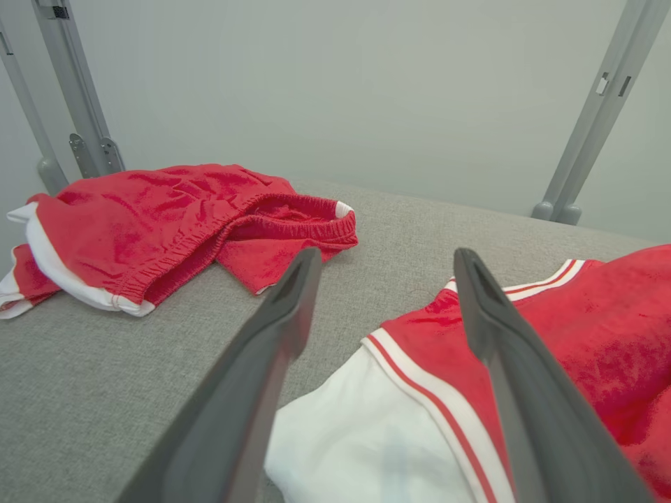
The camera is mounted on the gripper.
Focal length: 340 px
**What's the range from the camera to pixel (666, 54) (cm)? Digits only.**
42.7

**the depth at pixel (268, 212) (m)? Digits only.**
0.290

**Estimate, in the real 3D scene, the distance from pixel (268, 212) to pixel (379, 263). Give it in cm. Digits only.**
10.1

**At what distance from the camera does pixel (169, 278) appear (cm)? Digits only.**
25.8

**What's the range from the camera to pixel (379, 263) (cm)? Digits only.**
28.5

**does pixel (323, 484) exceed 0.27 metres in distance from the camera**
No

